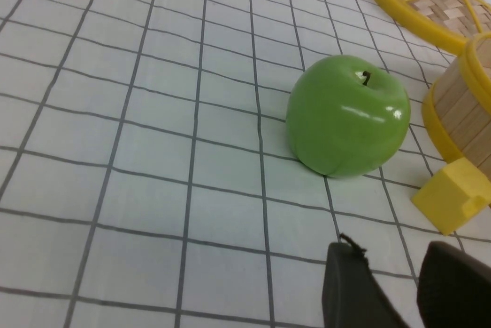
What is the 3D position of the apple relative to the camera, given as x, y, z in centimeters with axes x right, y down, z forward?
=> (7.3, -3.4, 25.2)
